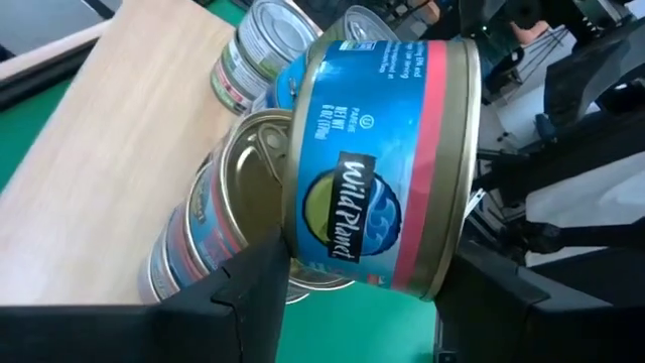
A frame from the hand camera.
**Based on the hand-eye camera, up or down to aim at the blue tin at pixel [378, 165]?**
up

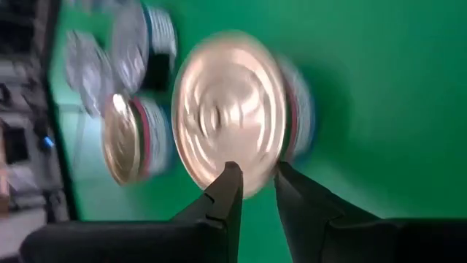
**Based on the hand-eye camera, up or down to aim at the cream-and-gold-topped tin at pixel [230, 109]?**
up

